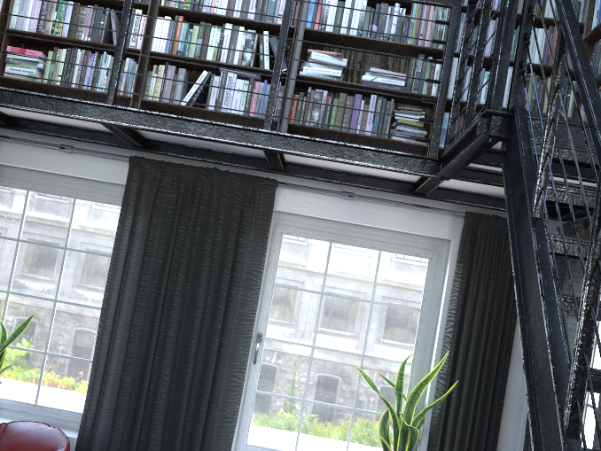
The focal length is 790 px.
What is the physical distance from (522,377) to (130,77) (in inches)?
118

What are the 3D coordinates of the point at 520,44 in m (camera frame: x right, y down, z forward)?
(0.80, -0.66, 2.87)

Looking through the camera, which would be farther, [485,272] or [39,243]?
[39,243]

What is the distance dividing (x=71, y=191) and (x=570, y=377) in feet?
13.1

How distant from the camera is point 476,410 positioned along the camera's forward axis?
471 centimetres

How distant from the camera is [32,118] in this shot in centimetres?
487

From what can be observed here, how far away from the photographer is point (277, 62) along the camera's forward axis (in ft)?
13.2

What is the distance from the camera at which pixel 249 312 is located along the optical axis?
4.80 meters

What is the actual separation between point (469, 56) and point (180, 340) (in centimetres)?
245

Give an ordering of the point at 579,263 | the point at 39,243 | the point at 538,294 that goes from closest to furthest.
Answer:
the point at 538,294, the point at 579,263, the point at 39,243

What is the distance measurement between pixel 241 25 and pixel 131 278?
1700 millimetres

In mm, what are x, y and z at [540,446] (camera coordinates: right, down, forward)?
(574, 529, 1897)

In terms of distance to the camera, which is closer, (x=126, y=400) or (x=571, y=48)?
(x=571, y=48)

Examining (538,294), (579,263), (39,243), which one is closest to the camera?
(538,294)

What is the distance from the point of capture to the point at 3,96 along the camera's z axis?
4069 mm

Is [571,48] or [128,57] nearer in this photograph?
[571,48]

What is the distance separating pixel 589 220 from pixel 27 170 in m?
4.11

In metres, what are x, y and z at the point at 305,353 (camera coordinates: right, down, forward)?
(0.03, 0.82, 5.00)

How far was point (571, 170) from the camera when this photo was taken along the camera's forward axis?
11.3 ft

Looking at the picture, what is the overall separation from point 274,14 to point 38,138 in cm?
170

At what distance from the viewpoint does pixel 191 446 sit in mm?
4711

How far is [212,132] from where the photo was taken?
4.03m

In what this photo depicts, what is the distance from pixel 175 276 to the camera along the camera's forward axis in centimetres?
482
